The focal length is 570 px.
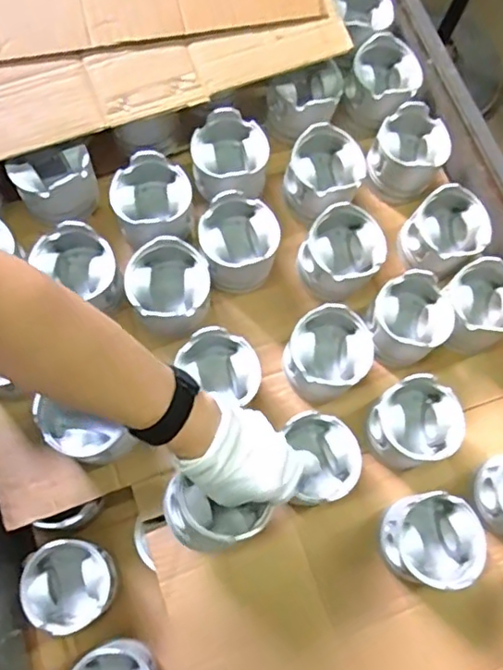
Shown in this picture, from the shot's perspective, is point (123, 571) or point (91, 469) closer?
point (91, 469)

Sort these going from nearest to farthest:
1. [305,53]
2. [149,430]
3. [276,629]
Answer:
[149,430]
[276,629]
[305,53]

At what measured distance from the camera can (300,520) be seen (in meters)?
0.65

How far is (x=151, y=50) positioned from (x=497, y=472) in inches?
24.52

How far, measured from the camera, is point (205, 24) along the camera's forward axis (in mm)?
690

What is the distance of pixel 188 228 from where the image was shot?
69.9cm

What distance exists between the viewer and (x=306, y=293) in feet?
2.36

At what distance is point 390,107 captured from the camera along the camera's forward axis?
74.2cm

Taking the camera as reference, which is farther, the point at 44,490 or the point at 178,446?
the point at 44,490

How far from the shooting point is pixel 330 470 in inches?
24.97

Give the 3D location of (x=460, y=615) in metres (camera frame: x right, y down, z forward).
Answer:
(0.229, 0.308, 0.620)

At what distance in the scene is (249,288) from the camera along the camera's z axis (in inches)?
28.33

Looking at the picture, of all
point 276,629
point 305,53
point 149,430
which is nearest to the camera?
point 149,430

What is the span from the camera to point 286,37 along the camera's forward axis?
704mm

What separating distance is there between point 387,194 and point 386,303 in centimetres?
18.4

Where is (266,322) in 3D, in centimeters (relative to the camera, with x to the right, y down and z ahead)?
(1.9, -1.5, 71.9)

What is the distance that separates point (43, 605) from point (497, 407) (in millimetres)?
573

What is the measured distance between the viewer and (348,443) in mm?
600

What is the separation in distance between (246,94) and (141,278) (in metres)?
0.32

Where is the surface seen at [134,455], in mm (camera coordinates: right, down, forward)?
(-130, 134, 644)

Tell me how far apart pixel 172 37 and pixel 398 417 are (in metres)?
0.51

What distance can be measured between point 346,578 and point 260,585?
0.10 metres
